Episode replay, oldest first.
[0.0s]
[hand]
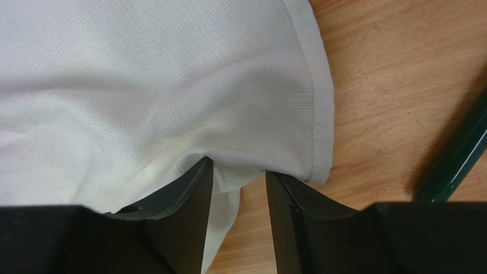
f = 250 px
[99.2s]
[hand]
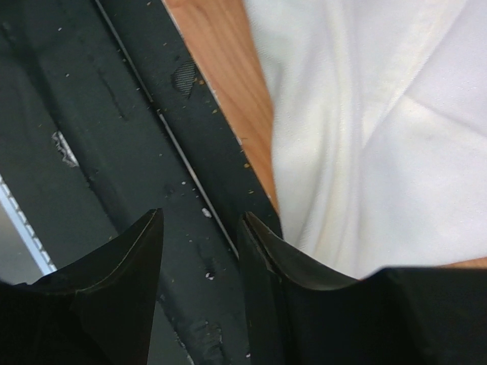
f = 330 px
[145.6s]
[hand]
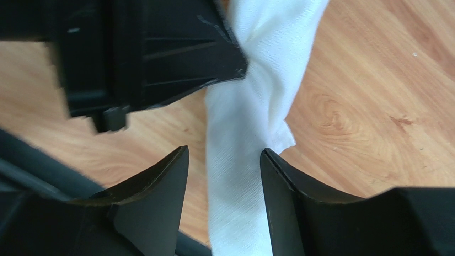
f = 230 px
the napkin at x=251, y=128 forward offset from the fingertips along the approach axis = 1.7 cm.
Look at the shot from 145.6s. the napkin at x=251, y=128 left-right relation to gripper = Right.
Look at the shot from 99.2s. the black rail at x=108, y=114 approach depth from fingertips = 8.9 cm.
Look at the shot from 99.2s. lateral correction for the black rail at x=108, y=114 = Left.
